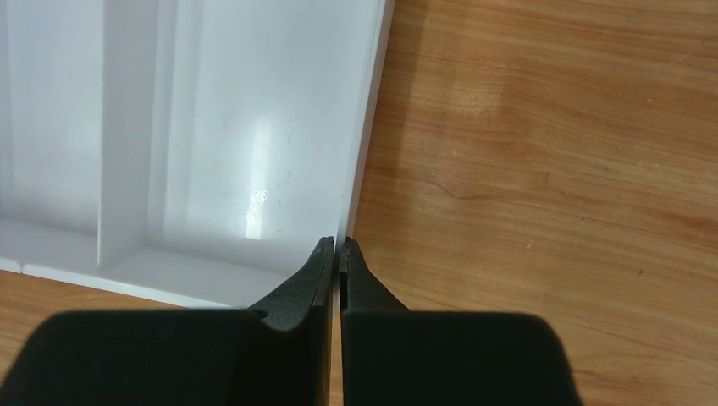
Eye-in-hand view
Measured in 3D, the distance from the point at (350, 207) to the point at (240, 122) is 2.6 inches.
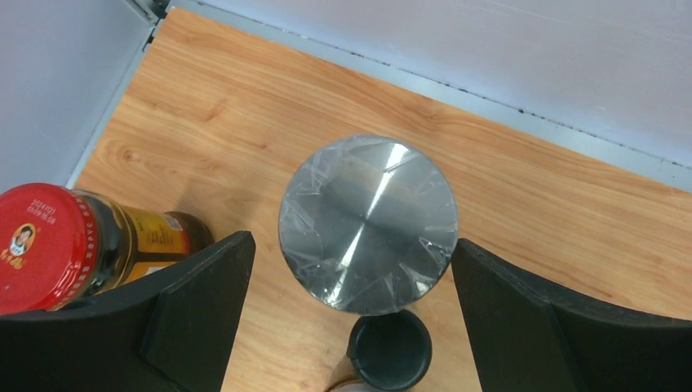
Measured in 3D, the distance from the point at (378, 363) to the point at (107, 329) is 5.3 inches.
